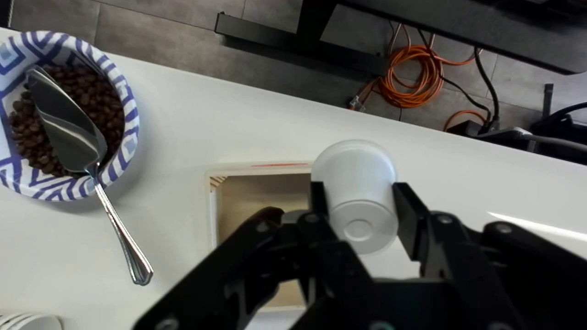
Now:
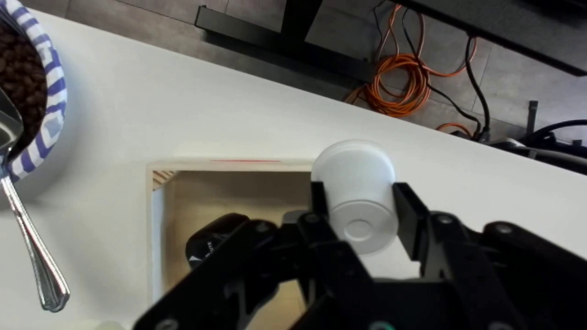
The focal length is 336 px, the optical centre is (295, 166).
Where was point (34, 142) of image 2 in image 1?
[116, 158]
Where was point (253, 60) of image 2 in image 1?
[270, 61]
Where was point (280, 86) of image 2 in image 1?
[304, 101]
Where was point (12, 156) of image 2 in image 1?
[100, 169]
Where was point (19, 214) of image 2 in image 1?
[110, 213]
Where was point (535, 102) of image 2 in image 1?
[551, 85]
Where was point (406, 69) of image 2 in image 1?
[419, 60]
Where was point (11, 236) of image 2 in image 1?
[98, 232]
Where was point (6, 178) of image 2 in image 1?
[98, 186]
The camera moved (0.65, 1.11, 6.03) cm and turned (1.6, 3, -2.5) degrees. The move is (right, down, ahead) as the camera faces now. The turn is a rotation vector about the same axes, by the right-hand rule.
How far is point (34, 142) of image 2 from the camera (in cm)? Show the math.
Same point in image 1: (116, 158)
Lens distortion: small
Corrected for the turn = (116, 158) rotated by (-1.6, -3, 2.5) degrees = (93, 159)
Parallax in x = 93 - 34 = 59 px
Pixels from centre = 93 - 295 = -202 px
Depth = (focal length · move right - pixels from centre · move ahead) / parallax = (336 · 0.65 - (-202) · 6.03) / 59 = (218.4 - (-1218.06)) / 59 = 1436.46 / 59 = 24.3 cm
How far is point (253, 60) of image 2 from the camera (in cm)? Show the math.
Same point in image 1: (270, 61)
Lens distortion: small
Corrected for the turn = (270, 61) rotated by (-1.6, -3, 2.5) degrees = (257, 69)
Parallax in y = 69 - 60 = 9 px, too small to triangulate
Depth by eye ≈ 105.9 cm
